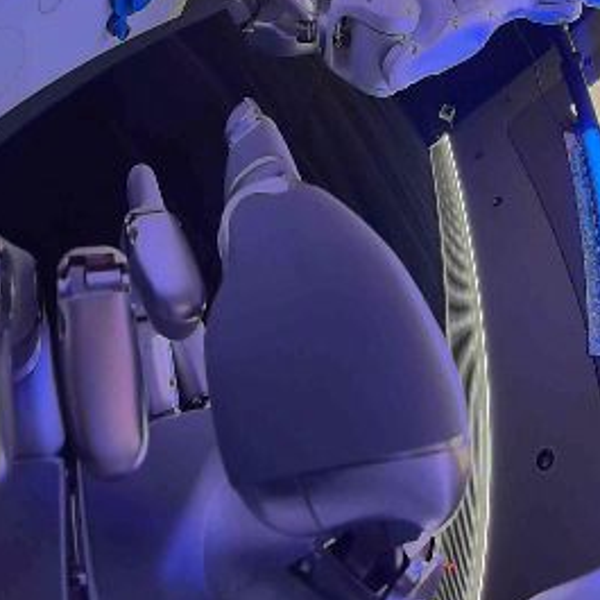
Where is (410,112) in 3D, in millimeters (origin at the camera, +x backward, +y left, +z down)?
(-2443, -1047, -1280)

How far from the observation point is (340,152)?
122.6 cm

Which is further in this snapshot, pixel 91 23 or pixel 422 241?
pixel 422 241

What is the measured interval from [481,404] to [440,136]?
2013mm

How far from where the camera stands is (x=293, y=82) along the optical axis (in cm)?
109.0

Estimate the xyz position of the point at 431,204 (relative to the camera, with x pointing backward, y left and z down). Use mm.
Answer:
(-2063, -955, -503)

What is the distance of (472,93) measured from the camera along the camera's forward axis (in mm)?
2230

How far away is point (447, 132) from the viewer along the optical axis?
247.3 centimetres

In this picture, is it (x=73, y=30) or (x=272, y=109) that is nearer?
(x=73, y=30)

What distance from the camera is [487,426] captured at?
3.950 ft

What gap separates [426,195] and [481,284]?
720 millimetres

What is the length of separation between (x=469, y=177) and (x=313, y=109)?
4.838ft

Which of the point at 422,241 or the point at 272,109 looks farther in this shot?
the point at 422,241

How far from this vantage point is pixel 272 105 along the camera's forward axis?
0.937 metres

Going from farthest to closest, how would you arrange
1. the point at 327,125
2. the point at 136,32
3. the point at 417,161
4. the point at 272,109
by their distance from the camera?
the point at 417,161 → the point at 327,125 → the point at 272,109 → the point at 136,32

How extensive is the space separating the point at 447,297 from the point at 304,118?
1190 millimetres

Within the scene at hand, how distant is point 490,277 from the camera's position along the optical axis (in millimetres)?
1550

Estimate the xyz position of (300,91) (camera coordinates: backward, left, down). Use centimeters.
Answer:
(-111.4, -2.2, -66.9)

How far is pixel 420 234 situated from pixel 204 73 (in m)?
1.390

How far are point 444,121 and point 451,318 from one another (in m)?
1.617

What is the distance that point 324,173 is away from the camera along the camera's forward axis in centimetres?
107.9

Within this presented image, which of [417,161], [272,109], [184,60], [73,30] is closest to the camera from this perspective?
[73,30]

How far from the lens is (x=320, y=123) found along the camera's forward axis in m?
1.162
